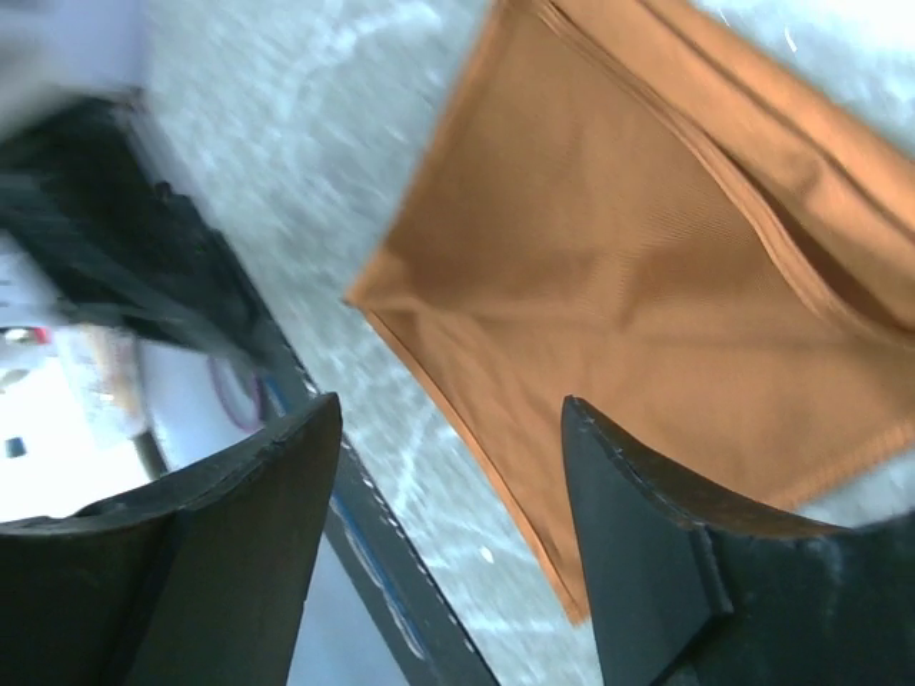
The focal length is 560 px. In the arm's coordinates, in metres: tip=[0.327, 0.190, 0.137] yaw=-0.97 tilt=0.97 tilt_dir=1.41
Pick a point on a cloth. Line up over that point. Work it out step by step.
Cloth: pixel (646, 227)
Where the gripper would land: (679, 330)
Offset right in the image ≈ -0.018 m
Offset up in the image ≈ 0.040 m
Image right, in the arm's axes = (cos(yaw), sin(yaw)) = (cos(-0.97), sin(-0.97)) = (0.565, -0.825)
Image up, in the arm's axes = (-sin(yaw), cos(yaw)) = (0.825, 0.565)
Move = offset right * image right + offset up * image up = -0.018 * (0.565, -0.825) + 0.040 * (0.825, 0.565) = (0.023, 0.037) m
Target = tip + move = (0.327, 0.190) + (0.023, 0.037) = (0.350, 0.227) m
Distance to move = sqrt(0.023^2 + 0.037^2) = 0.044 m
Lined up before moving (within 0.02 m)? 0.044 >= 0.02, so no
